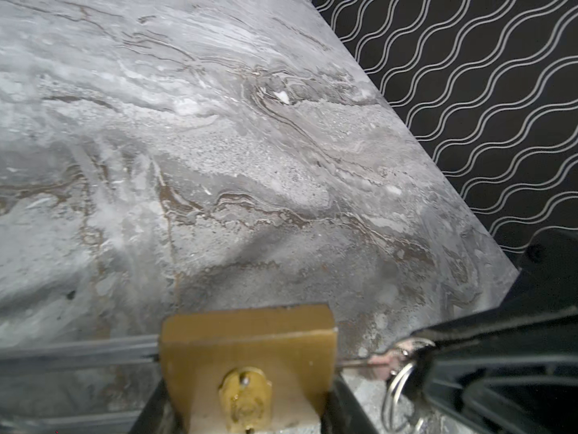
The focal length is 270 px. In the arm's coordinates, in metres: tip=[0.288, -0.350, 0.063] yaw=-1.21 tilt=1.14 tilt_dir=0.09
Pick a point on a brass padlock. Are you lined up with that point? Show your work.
Brass padlock: at (245, 339)
Going straight down, the gripper lands at: (255, 382)
Offset right in the image ≈ -0.021 m
Offset up in the image ≈ 0.005 m
Image right, in the arm's axes = (cos(yaw), sin(yaw)) = (cos(-1.21), sin(-1.21)) = (0.353, -0.936)
Image up, in the arm's axes = (-sin(yaw), cos(yaw)) = (0.936, 0.353)
Move = offset right · image right + offset up · image up = -0.021 · (0.353, -0.936) + 0.005 · (0.936, 0.353) = (-0.003, 0.021) m
New position = tip + move = (0.288, -0.350) + (-0.003, 0.021) = (0.285, -0.329) m
Length of the move = √((-0.003)² + 0.021²) = 0.021 m
Lined up (within 0.02 m)? 0.021 ≥ 0.02, so no
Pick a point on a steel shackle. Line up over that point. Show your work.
Steel shackle: at (15, 422)
Going straight down, the gripper lands at: (255, 382)
Offset right in the image ≈ -0.069 m
Offset up in the image ≈ -0.009 m
Image right, in the arm's axes = (cos(yaw), sin(yaw)) = (cos(-1.21), sin(-1.21)) = (0.353, -0.936)
Image up, in the arm's axes = (-sin(yaw), cos(yaw)) = (0.936, 0.353)
Move = offset right · image right + offset up · image up = -0.069 · (0.353, -0.936) + (-0.009) · (0.936, 0.353) = (-0.033, 0.061) m
New position = tip + move = (0.288, -0.350) + (-0.033, 0.061) = (0.255, -0.289) m
Length of the move = √((-0.033)² + 0.061²) = 0.069 m
Lined up to begin with (within 0.02 m)? 0.069 ≥ 0.02, so no
